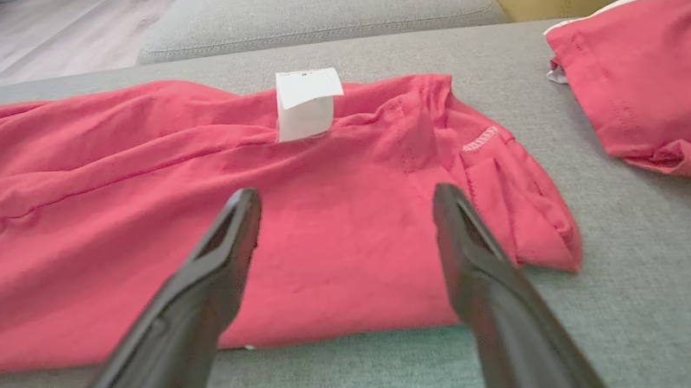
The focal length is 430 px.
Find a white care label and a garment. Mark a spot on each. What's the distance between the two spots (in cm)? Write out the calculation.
White care label: at (307, 87), depth ≈ 17.6 cm
Garment: at (50, 197), depth ≈ 18.6 cm
Gap in the image plane ≈ 12.4 cm
Depth gap = 18.6 - 17.6 = 1.0 cm
Distance = √(gap in the image plane² + depth gap²) = √(12.4² + 1.0²) = 12.4 cm
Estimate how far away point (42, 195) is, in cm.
18.6
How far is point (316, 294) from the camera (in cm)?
15.8
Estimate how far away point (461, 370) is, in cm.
14.9
